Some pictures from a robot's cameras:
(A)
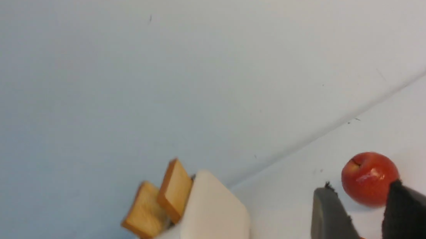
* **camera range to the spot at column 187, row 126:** 770 millimeters
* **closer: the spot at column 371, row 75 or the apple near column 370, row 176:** The apple near column 370, row 176
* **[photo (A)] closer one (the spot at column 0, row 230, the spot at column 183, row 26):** The spot at column 183, row 26
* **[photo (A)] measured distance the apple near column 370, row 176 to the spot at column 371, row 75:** 282 millimeters
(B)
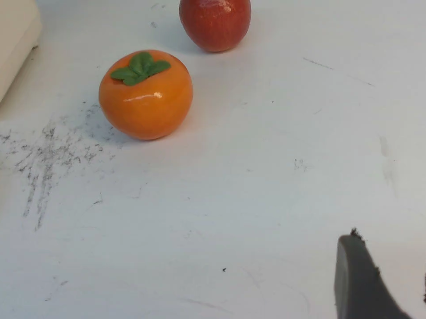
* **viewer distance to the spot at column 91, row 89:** 467 millimeters
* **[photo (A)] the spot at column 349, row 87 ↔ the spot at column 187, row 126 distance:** 345 millimeters
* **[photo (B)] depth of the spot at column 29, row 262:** 295 millimeters
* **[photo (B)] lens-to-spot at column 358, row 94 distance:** 364 millimeters
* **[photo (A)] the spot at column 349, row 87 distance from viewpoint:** 694 millimeters
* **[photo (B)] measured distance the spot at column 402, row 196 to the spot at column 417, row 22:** 263 millimeters
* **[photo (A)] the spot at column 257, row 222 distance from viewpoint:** 676 millimeters
